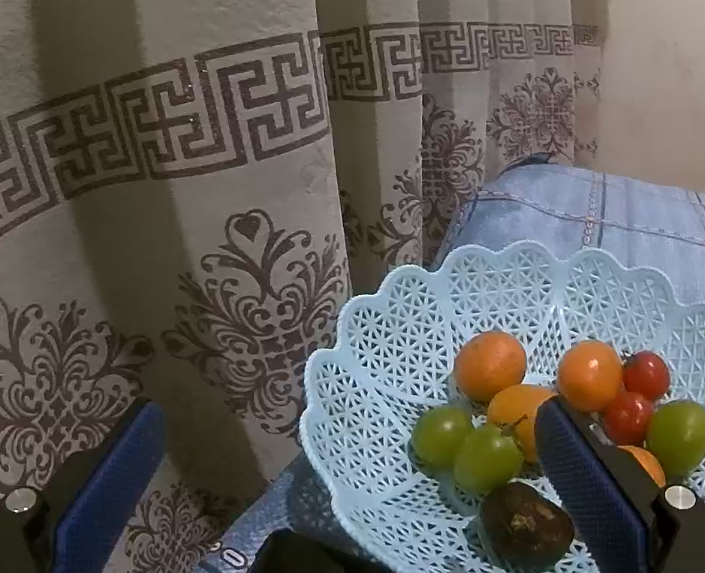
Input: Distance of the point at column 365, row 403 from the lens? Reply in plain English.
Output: The depth of the point at column 365, row 403 is 21.8 centimetres.
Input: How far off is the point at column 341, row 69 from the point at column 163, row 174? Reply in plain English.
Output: As the crow flies, the point at column 163, row 174 to the point at column 341, row 69 is 14.8 centimetres.
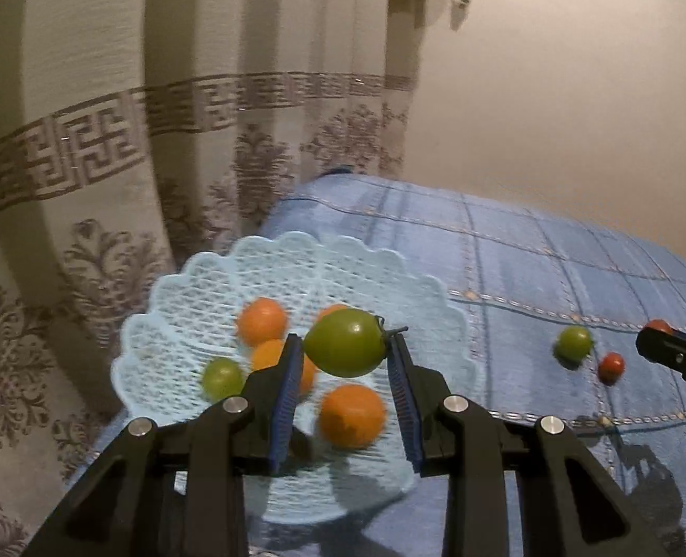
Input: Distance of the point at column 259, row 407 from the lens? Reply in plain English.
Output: The depth of the point at column 259, row 407 is 7.9 centimetres.
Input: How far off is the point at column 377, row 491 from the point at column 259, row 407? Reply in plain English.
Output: As the crow flies, the point at column 259, row 407 to the point at column 377, row 491 is 8.4 centimetres.
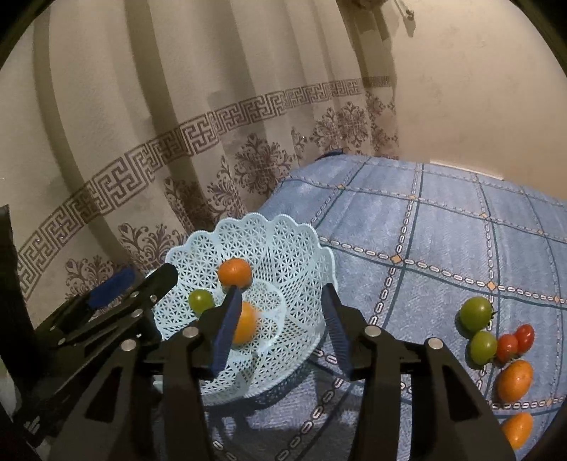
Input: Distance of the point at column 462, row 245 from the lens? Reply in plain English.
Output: The depth of the point at column 462, row 245 is 20.2 centimetres.
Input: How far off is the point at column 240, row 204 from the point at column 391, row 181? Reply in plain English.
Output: As the crow flies, the point at column 391, row 181 to the point at column 240, row 204 is 26.4 centimetres.
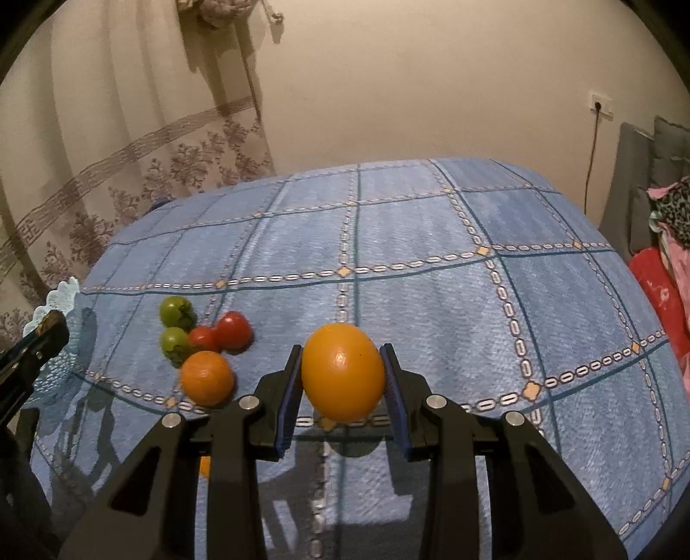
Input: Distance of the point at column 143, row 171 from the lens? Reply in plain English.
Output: The depth of the point at column 143, row 171 is 48.5 centimetres.
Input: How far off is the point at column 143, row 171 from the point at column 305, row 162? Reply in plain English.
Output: As the crow flies, the point at column 305, row 162 to the point at column 143, row 171 is 68.1 centimetres.
